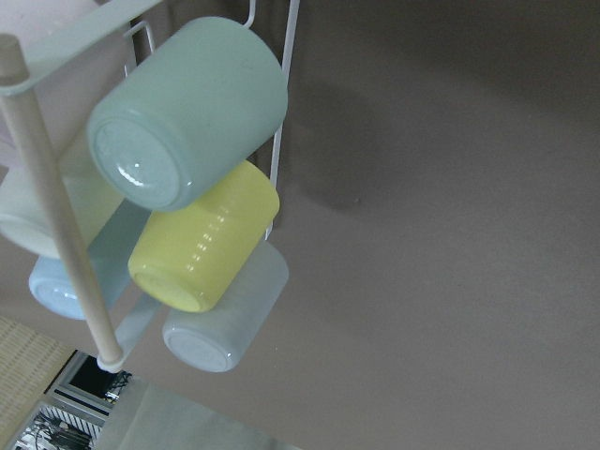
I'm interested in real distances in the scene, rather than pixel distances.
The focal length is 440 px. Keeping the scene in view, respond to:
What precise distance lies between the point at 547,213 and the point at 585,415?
0.30 m

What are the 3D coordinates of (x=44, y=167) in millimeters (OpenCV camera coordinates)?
(-116, -27, 197)

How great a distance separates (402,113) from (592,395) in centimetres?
37.5

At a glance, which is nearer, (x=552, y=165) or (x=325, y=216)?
(x=552, y=165)

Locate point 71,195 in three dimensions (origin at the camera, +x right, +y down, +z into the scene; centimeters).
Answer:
(-12.7, -1.8, 24.1)

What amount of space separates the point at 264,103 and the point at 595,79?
0.20 m

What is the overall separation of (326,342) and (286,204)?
21.8 cm

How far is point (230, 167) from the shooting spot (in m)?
0.22

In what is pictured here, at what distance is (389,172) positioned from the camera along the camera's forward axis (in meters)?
0.35

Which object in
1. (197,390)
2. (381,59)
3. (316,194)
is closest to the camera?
(381,59)

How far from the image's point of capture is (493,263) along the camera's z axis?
1.235 feet

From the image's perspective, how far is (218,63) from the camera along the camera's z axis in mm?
204

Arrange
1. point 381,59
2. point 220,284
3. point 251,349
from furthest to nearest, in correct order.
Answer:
point 251,349
point 381,59
point 220,284

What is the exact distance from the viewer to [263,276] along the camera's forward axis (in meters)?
0.31

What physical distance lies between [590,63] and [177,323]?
29.9cm

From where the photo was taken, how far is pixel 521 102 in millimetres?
280

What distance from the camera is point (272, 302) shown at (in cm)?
32.4

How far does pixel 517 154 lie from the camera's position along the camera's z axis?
0.30 metres

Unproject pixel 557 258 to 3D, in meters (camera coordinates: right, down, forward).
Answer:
(0.208, 0.025, 0.352)

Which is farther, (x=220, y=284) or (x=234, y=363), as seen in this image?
(x=234, y=363)

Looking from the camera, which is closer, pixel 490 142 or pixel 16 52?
pixel 16 52

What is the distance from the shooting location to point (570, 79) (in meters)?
0.26

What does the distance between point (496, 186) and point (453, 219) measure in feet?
0.15
